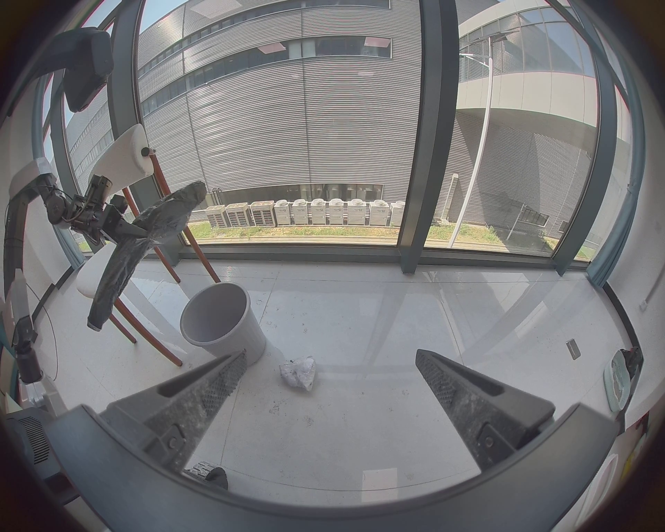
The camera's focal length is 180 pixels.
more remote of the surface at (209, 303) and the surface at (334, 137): surface at (334, 137)
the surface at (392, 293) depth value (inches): 31.5
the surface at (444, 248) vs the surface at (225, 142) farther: surface at (444, 248)
